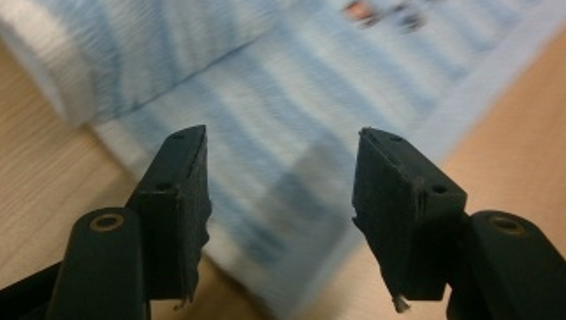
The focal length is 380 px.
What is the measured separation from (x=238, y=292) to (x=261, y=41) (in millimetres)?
88

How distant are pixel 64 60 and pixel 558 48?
0.606 ft

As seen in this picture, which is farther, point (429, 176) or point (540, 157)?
point (540, 157)

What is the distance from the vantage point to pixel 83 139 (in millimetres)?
117

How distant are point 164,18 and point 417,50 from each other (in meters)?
0.10

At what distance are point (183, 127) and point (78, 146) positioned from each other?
3.4 centimetres

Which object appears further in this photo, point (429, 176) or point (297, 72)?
point (297, 72)

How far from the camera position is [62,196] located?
0.11m

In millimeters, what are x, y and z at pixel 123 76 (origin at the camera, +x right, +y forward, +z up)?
(-51, 117, 27)

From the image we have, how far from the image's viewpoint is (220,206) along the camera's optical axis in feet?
0.38

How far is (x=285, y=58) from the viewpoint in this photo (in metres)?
0.14

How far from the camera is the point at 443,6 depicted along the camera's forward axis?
0.529 ft

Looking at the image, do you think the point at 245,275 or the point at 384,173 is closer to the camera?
the point at 384,173

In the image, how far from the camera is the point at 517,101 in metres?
0.15

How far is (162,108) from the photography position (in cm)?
12.7

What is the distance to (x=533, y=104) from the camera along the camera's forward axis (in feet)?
0.50

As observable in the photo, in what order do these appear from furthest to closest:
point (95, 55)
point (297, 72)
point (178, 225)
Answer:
point (297, 72), point (95, 55), point (178, 225)

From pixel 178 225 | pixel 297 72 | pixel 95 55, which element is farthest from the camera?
pixel 297 72

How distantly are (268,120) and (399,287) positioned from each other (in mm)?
70

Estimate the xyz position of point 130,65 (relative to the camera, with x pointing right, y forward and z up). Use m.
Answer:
(-0.048, 0.116, 0.030)

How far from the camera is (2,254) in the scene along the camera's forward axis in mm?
104

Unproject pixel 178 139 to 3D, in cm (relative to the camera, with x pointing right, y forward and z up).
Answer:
(-2.6, 9.2, 0.5)
